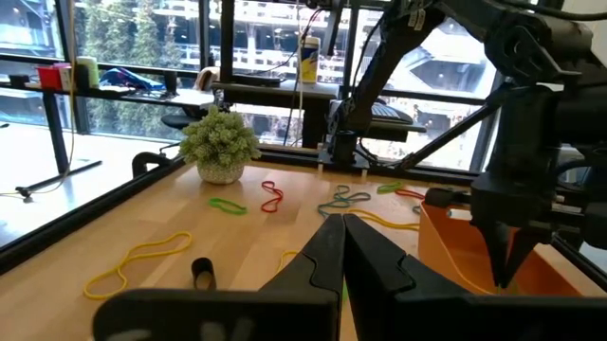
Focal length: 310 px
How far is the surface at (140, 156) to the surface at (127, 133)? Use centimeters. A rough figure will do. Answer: It comes to 314 cm.
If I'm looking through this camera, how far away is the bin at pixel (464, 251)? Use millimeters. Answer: It's about 435 mm away.
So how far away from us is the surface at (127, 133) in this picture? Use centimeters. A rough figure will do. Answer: Roughly 330 cm.
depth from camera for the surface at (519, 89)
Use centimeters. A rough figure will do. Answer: Close to 31 cm.
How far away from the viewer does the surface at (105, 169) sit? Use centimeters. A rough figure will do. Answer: The camera is 291 cm from the surface at (105, 169).
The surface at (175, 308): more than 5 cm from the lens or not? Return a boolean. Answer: false
